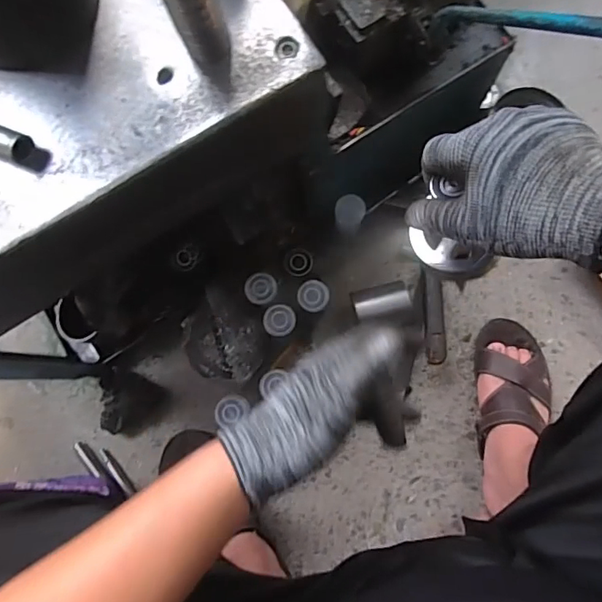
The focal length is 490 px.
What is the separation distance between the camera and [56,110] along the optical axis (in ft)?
1.319

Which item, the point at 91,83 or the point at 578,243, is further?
the point at 91,83

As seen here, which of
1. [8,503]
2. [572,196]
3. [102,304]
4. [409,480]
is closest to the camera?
[572,196]

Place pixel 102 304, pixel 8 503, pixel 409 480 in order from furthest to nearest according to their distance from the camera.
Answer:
pixel 409 480, pixel 102 304, pixel 8 503

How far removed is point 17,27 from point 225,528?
38.6 cm

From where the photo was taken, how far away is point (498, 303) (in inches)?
30.79

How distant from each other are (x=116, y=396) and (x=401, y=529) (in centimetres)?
46.9

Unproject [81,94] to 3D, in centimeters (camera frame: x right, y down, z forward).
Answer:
(-17.9, -17.1, 40.5)

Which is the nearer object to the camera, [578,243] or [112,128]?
[578,243]

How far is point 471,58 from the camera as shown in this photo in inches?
22.98

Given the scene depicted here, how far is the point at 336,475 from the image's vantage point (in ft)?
2.521

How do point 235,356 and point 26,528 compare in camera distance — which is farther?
point 235,356

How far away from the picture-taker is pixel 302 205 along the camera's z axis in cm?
66.2

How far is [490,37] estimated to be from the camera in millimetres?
582

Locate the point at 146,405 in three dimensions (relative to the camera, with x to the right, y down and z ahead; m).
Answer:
(-0.233, 0.156, 0.790)

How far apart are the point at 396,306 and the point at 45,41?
528 mm

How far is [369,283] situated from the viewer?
813 mm

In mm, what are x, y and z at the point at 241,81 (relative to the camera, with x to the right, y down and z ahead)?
(-48, -182, 396)

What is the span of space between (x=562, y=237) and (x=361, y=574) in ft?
1.069

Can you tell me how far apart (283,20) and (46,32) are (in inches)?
7.32

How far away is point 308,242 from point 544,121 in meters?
0.533

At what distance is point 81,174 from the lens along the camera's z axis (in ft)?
1.297

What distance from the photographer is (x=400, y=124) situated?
78.9cm
